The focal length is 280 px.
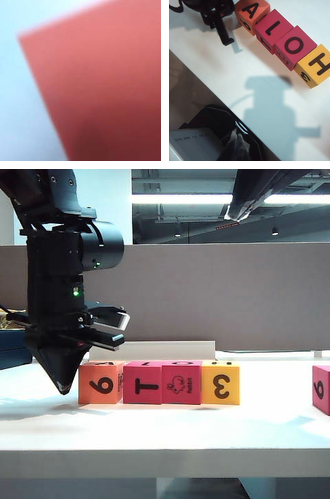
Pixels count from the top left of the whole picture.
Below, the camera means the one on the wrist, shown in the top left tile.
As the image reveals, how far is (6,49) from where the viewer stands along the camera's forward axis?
0.385ft

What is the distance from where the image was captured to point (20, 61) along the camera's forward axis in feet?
0.385

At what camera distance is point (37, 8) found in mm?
109

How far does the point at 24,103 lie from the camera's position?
12.2 cm

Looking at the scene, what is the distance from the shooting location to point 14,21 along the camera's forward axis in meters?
0.113

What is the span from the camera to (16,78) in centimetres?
12.0

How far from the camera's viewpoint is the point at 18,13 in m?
0.112
